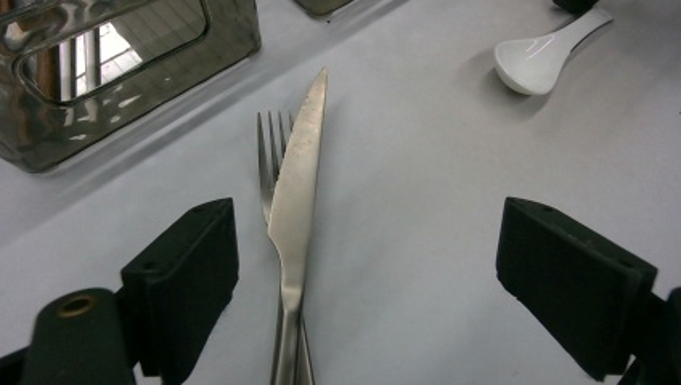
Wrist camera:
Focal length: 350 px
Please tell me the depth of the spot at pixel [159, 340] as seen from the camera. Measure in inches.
Maybe 2.6in.
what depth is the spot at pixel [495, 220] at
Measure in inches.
Estimated at 7.6in.
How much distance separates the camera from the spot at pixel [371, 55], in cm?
Looks like 23.2cm.
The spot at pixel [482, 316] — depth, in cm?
17.1cm from the camera.
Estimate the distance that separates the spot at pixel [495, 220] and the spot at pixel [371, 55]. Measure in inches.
approx 5.2in
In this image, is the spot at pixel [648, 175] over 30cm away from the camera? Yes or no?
no
